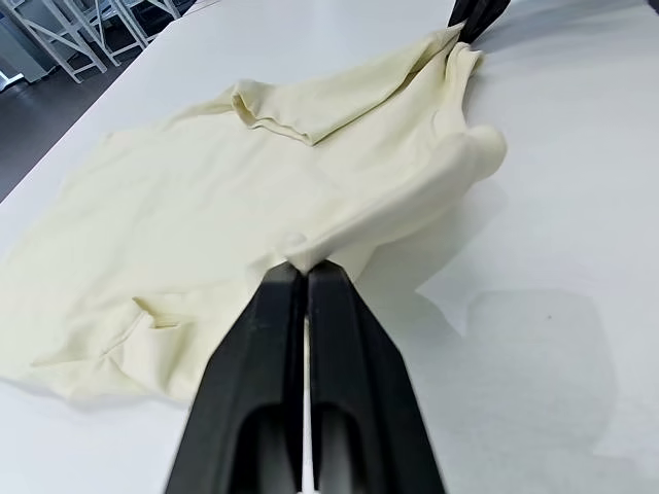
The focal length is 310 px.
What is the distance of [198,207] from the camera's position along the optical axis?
0.869 ft

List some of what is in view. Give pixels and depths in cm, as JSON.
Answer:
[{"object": "fabric", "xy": [310, 165], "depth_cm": 24.0}]

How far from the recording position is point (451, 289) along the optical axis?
153 millimetres

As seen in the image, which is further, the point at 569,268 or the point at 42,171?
the point at 42,171

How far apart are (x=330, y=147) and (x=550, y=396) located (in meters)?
0.206

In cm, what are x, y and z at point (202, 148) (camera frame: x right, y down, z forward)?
(-13.2, -11.7, 32.8)

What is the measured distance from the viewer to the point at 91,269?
0.863ft

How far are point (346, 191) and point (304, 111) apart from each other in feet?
0.383

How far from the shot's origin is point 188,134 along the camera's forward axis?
14.16 inches

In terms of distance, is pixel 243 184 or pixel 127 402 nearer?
pixel 127 402

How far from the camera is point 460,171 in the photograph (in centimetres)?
8.9

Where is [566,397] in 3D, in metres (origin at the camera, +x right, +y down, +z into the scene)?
(0.088, 0.051, 0.114)

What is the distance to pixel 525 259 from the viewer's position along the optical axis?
0.486 feet

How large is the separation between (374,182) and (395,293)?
0.262 feet

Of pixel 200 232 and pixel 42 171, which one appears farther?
pixel 42 171

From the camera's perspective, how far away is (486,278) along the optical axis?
0.494 feet

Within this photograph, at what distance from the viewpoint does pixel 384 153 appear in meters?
0.218

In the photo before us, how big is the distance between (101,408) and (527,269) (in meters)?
0.239
